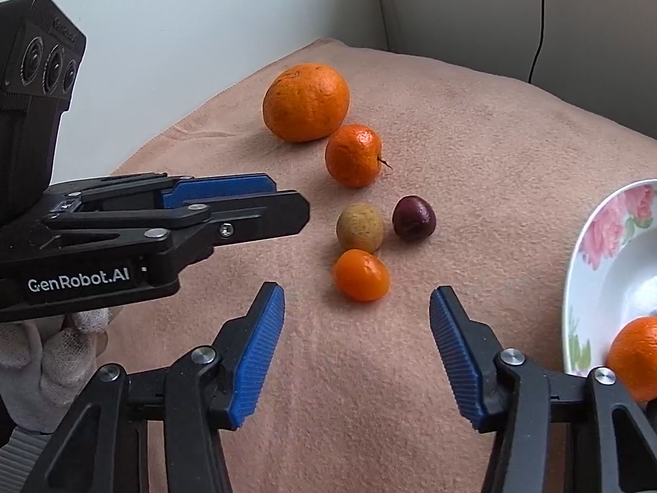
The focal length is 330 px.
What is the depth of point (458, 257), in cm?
17.1
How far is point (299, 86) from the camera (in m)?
0.239
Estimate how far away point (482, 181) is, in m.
0.202
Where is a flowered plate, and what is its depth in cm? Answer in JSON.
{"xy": [631, 240], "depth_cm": 12.9}
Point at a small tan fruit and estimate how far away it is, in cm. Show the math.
Position in the image: (361, 223)
Endpoints: (336, 224), (384, 229)
Size in pixels = √((384 − 336)² + (229 − 224)²) = 48 px
Real size ≈ 2.6 cm
Distance from the camera = focal length × real size ÷ size in pixels = 330 × 2.6 ÷ 48 = 17.9 cm
